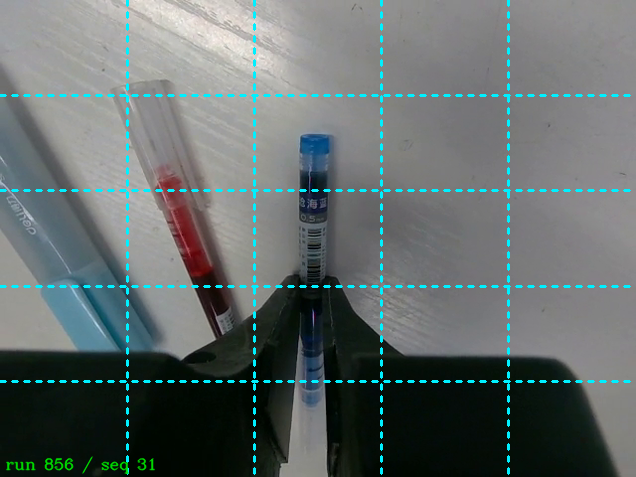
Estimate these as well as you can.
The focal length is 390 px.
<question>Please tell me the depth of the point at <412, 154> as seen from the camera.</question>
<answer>129 mm</answer>
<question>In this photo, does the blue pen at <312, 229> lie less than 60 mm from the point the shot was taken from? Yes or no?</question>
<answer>No</answer>
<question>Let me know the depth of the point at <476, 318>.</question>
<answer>156 mm</answer>
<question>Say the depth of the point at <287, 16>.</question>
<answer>112 mm</answer>
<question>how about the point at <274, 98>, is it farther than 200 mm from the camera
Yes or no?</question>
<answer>No</answer>
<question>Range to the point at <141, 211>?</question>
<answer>137 mm</answer>
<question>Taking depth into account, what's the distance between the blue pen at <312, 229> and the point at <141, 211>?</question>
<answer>61 mm</answer>
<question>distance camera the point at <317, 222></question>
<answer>131 mm</answer>
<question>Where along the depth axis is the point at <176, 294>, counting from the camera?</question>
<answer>152 mm</answer>
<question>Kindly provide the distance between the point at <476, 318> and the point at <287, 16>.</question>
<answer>128 mm</answer>
